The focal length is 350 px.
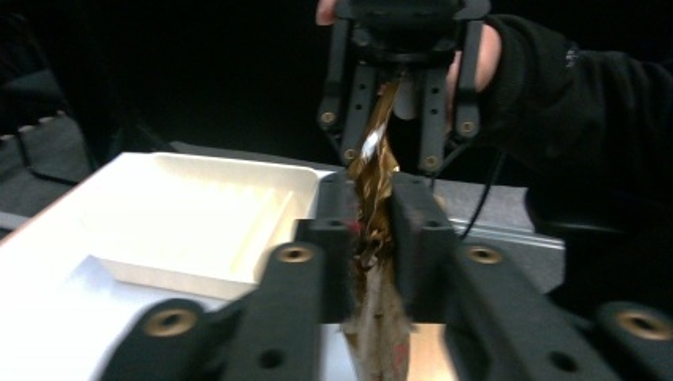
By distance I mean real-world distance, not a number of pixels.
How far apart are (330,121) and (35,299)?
15.85 inches

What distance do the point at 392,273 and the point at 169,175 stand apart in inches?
16.20

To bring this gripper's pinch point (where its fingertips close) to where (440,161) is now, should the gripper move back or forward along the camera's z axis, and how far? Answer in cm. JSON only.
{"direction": "forward", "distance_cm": 4.6}

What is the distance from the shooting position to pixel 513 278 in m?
0.07

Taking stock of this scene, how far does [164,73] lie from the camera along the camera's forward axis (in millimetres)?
1211

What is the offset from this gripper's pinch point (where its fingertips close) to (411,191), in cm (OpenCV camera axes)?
(1.3, -0.7, -1.2)

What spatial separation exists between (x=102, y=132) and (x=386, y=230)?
171.5 centimetres

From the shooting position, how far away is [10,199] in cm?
159.6

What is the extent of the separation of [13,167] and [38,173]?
0.735 ft

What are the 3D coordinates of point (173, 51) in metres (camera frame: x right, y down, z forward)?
(-0.542, -0.464, 1.139)

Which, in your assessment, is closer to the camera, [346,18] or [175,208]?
[346,18]

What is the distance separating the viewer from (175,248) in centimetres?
35.1

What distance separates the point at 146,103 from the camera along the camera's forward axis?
1.33 m

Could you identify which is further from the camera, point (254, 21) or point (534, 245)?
point (534, 245)

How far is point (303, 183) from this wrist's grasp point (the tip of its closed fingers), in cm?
30.3

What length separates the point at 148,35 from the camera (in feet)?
3.74

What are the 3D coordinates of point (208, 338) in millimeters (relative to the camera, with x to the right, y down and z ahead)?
(-21, 25, 57)

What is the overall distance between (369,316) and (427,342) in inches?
10.50

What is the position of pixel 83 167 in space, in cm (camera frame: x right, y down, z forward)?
(-132.3, -12.2, 178.4)

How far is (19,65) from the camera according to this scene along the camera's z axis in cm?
188.3

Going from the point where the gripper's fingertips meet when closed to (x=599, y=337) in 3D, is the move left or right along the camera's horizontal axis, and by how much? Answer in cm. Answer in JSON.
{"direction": "right", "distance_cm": 3.2}

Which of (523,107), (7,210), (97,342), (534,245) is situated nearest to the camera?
(523,107)

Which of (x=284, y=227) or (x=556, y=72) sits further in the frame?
(x=284, y=227)

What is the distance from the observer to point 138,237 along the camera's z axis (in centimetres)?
36.4

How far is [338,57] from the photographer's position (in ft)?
0.59

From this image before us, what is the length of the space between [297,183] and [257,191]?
0.05 meters

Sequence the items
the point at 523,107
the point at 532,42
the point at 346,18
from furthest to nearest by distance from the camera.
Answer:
the point at 523,107 > the point at 532,42 > the point at 346,18
